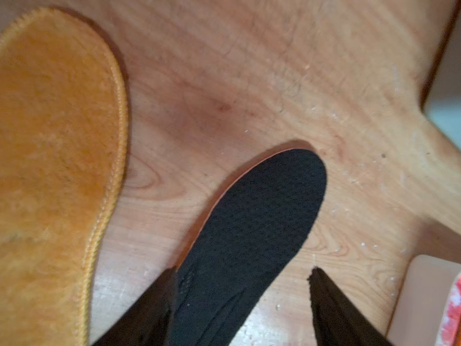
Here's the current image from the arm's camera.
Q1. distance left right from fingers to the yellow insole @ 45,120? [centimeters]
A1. left 11 centimeters

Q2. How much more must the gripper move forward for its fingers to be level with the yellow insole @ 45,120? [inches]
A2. 2 inches

